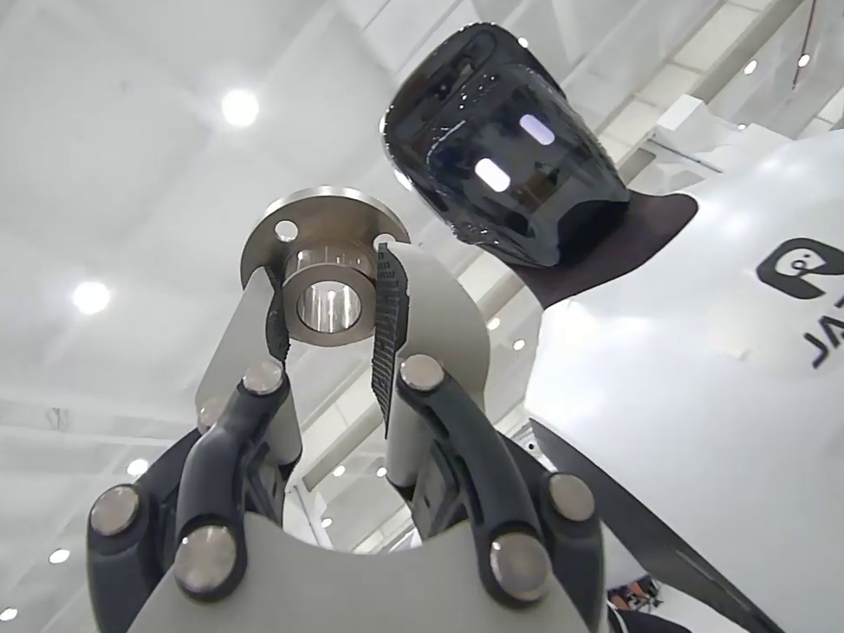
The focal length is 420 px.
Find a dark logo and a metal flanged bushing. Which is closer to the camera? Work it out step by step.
Dark logo: at (800, 256), depth ≈ 17.9 cm
Metal flanged bushing: at (314, 237), depth ≈ 13.5 cm
Depths: 13.5 < 17.9
Closer to the camera: metal flanged bushing
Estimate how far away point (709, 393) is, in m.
0.192
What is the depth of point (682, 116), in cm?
411.0
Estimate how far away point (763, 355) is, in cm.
17.6
